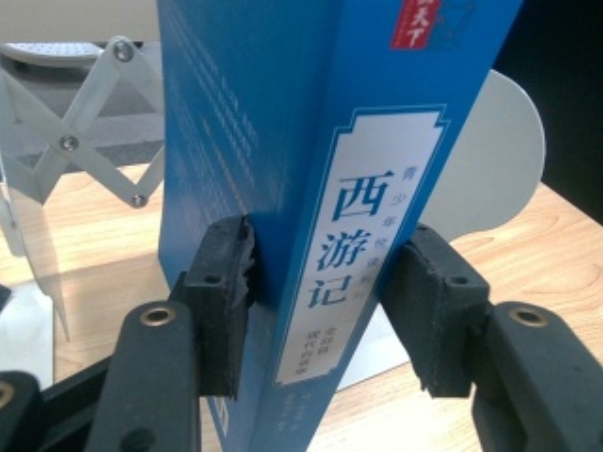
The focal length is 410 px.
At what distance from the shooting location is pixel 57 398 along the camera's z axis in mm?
59

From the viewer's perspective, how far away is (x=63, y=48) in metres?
1.565

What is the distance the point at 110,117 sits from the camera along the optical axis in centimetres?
150.7

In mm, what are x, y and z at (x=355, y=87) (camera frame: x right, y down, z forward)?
(8, -20, 60)

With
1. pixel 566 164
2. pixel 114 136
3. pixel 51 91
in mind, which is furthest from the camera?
pixel 51 91

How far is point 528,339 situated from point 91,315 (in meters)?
0.252

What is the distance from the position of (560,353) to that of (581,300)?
1.148ft

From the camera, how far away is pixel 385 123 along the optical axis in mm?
65

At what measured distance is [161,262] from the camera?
0.940 ft

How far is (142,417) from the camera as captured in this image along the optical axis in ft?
0.157

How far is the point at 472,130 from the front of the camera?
0.211 meters

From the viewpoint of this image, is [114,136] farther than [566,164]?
Yes

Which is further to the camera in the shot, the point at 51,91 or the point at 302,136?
the point at 51,91

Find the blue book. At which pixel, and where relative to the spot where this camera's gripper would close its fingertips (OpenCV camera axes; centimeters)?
[317, 142], offset (0.0, -1.9, -4.9)

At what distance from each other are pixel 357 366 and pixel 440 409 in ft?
0.180

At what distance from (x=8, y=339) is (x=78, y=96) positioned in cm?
14.6

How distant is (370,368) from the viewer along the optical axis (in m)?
0.262

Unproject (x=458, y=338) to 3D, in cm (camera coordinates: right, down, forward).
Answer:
(2.9, 2.1, 7.8)
